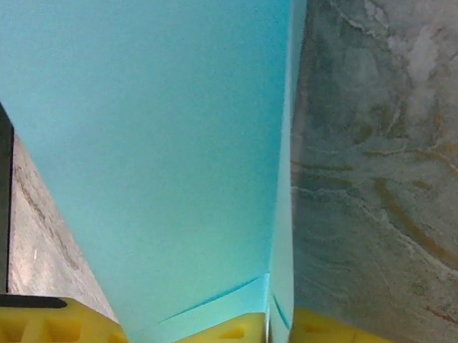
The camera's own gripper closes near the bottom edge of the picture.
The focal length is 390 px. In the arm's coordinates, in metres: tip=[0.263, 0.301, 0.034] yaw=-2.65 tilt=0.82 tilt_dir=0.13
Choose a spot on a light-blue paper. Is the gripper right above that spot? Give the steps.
Light-blue paper: pixel (139, 60)
Going straight down, the gripper lands at: (320, 303)
Error right in the image ≈ -0.028 m
Error up in the image ≈ 0.064 m
Image right, in the arm's axes = (cos(yaw), sin(yaw)) = (cos(-2.65), sin(-2.65)) = (-0.882, -0.472)
Image up, in the arm's axes = (-sin(yaw), cos(yaw)) = (0.472, -0.882)
Move = error right × image right + error up × image up = -0.028 × (-0.882, -0.472) + 0.064 × (0.472, -0.882) = (0.055, -0.043) m
Goal = tip + move = (0.263, 0.301) + (0.055, -0.043) = (0.318, 0.258) m
Length of the move = √(0.055² + (-0.043)²) = 0.070 m
Lined up (within 0.02 m)? 0.070 ≥ 0.02, so no
